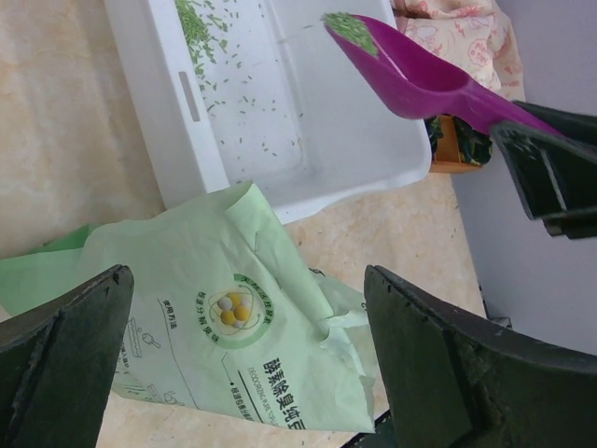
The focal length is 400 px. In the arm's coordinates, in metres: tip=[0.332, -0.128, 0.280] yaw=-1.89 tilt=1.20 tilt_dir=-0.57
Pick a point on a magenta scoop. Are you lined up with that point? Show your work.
Magenta scoop: pixel (423, 88)
Where the gripper would land if it went straight down: (151, 295)
Offset right in the picture ≈ 0.179 m
Offset up in the picture ≈ 0.161 m
Picture right, in the arm's axes = (cos(yaw), sin(yaw)) = (cos(-1.89), sin(-1.89)) = (-0.314, -0.949)
Picture up, in the arm's axes = (-sin(yaw), cos(yaw)) = (0.949, -0.314)
Move = offset right × picture right + offset up × picture up = 0.179 × (-0.314, -0.949) + 0.161 × (0.949, -0.314) = (0.097, -0.220) m
New position = tip + move = (0.332, -0.128) + (0.097, -0.220) = (0.429, -0.348) m
Distance to move = √(0.097² + (-0.220)²) = 0.240 m
Lined up (within 0.02 m)? 0.240 ≥ 0.02, so no
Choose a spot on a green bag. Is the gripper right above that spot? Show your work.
Green bag: pixel (247, 343)
Where the gripper would land if it went straight down: (151, 295)
Offset right in the picture ≈ 0.054 m
Offset up in the picture ≈ -0.026 m
Picture right, in the arm's axes = (cos(yaw), sin(yaw)) = (cos(-1.89), sin(-1.89)) = (-0.314, -0.949)
Picture up, in the arm's axes = (-sin(yaw), cos(yaw)) = (0.949, -0.314)
Move = offset right × picture right + offset up × picture up = 0.054 × (-0.314, -0.949) + (-0.026) × (0.949, -0.314) = (-0.042, -0.043) m
New position = tip + move = (0.332, -0.128) + (-0.042, -0.043) = (0.290, -0.171) m
Distance to move = √((-0.042)² + (-0.043)²) = 0.060 m
Lined up (within 0.02 m)? 0.060 ≥ 0.02, so no
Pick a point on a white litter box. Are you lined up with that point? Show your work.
White litter box: pixel (291, 126)
Where the gripper would land if it went straight down: (151, 295)
Offset right in the picture ≈ 0.238 m
Offset up in the picture ≈ 0.251 m
Picture right, in the arm's axes = (cos(yaw), sin(yaw)) = (cos(-1.89), sin(-1.89)) = (-0.314, -0.949)
Picture up, in the arm's axes = (-sin(yaw), cos(yaw)) = (0.949, -0.314)
Move = offset right × picture right + offset up × picture up = 0.238 × (-0.314, -0.949) + 0.251 × (0.949, -0.314) = (0.163, -0.305) m
New position = tip + move = (0.332, -0.128) + (0.163, -0.305) = (0.495, -0.433) m
Distance to move = √(0.163² + (-0.305)²) = 0.346 m
Lined up (within 0.02 m)? 0.346 ≥ 0.02, so no
